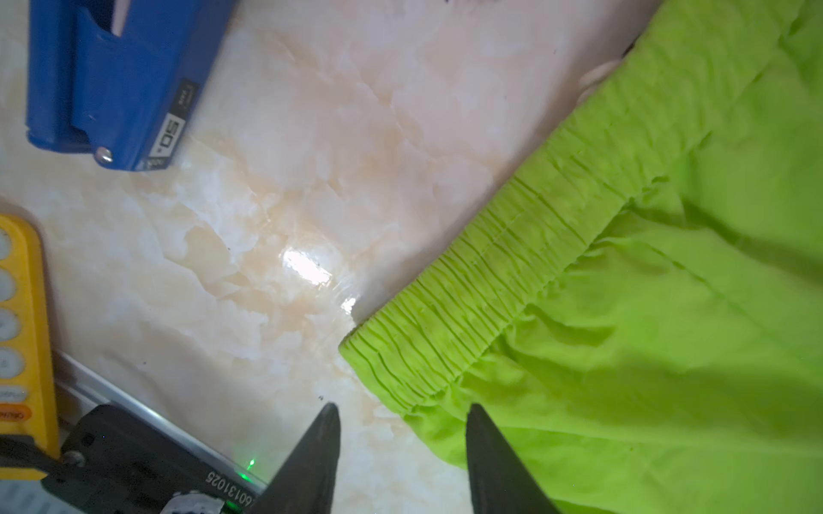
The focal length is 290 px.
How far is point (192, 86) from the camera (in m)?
0.122
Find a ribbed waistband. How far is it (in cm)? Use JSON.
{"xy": [704, 49], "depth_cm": 11.1}
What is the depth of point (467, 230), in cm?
14.0
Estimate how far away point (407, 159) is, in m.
0.139
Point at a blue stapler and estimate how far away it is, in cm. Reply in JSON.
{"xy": [115, 76], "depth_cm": 10.9}
